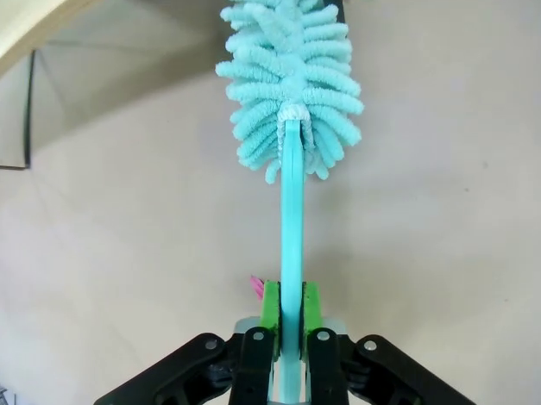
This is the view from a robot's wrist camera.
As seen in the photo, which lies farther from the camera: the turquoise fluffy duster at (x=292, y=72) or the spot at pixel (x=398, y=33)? the spot at pixel (x=398, y=33)
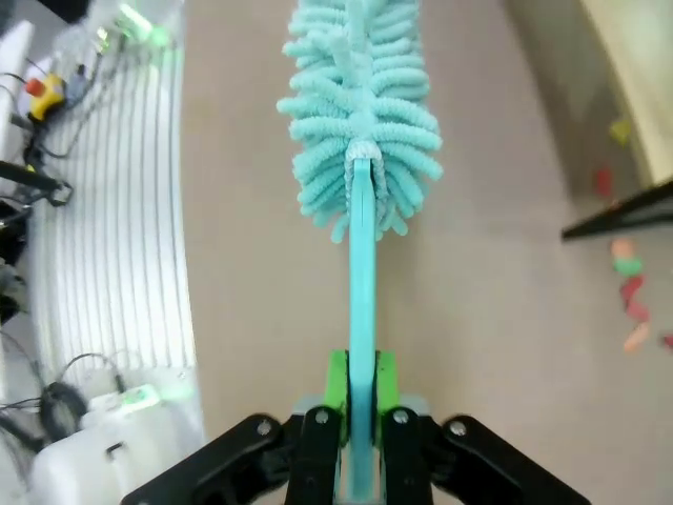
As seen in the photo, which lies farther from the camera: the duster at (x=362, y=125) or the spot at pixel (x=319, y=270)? the spot at pixel (x=319, y=270)
